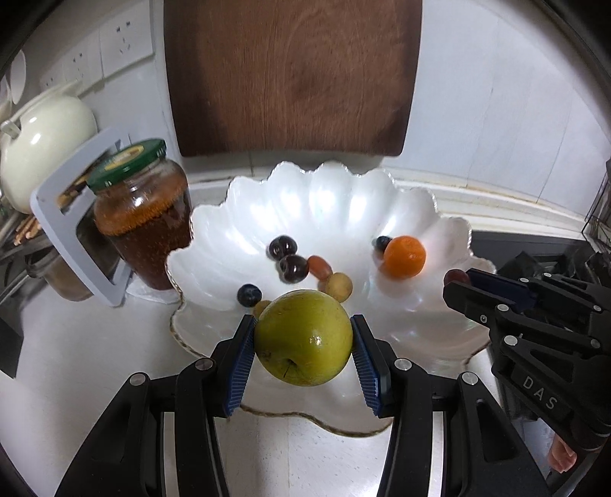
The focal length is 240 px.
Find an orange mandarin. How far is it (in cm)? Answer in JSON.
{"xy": [404, 256], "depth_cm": 21.6}
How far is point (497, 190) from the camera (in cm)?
31.0
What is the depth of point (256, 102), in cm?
20.2
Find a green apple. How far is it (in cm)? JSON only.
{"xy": [303, 338], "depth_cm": 9.0}
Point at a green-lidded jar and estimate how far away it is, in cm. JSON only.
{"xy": [141, 213], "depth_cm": 15.6}
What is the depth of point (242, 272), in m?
0.230
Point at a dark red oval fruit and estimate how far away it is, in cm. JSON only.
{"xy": [455, 275], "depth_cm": 13.4}
